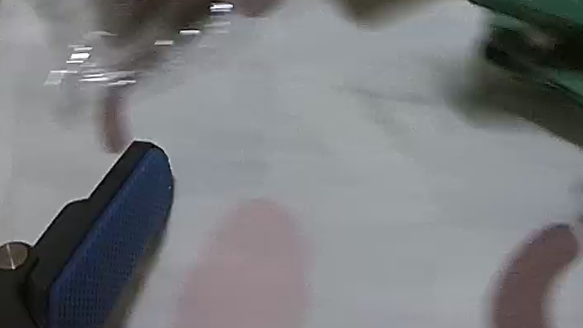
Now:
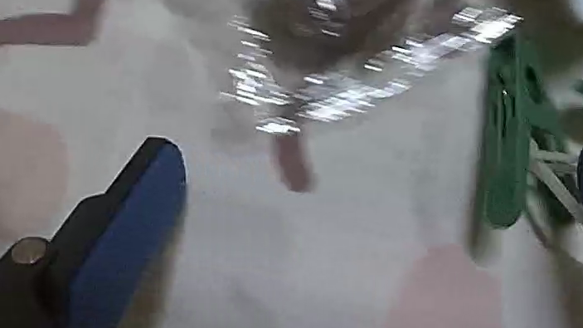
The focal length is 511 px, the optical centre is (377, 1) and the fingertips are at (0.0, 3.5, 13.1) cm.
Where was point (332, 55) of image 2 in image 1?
[137, 25]
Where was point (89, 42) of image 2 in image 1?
out of view
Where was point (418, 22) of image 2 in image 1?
out of view
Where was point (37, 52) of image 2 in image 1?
out of view
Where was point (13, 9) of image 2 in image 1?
out of view
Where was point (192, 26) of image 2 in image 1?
[51, 26]
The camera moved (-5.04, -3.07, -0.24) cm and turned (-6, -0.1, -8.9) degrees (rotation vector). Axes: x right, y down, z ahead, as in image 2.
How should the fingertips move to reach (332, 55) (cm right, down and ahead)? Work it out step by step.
In image 1: (137, 25)
Lens distortion: too large to triangulate
Depth by eye ≈ 13.8 cm
Right of the camera = (x − centre x) × depth / focal length = (332 − 377) × 13.8 / 511 = -1.2 cm
Down from the camera = (y − centre y) × depth / focal length = (55 − 1) × 13.8 / 511 = 1.5 cm
From the fingertips = (right, down, depth) − fingertips = (-1.2, 1.5, 13.8) − (0.0, 3.5, 13.1) = (-1.2, -2.0, 0.7) cm
Would the fingertips close on that exact spot? maybe
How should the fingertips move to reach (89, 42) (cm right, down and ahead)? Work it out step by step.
In image 1: out of view, so can't triangulate
Depth by eye ≈ 14.0 cm
Right of the camera ≈ -9.0 cm
Down from the camera ≈ 1.3 cm
From the fingertips = (right, down, depth) − fingertips = (-9.0, 1.3, 14.0) − (0.0, 3.5, 13.1) = (-9.0, -2.2, 0.9) cm
Would the fingertips close on that exact spot? no
